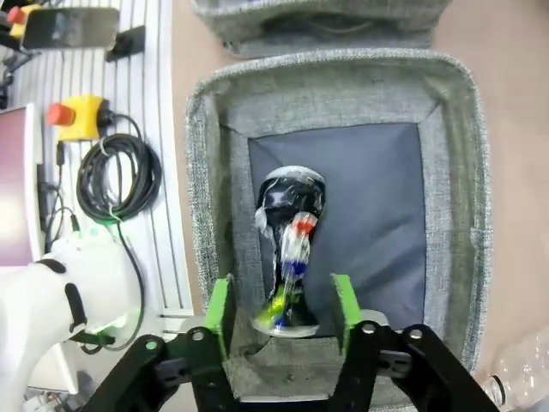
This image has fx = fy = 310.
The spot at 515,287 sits 27 centimetres from the camera.
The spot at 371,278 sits 28 centimetres from the camera.
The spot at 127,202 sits 44 centimetres from the camera.
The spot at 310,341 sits 29 centimetres from the camera.
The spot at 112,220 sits 45 centimetres from the camera.
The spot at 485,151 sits 18 centimetres from the camera.
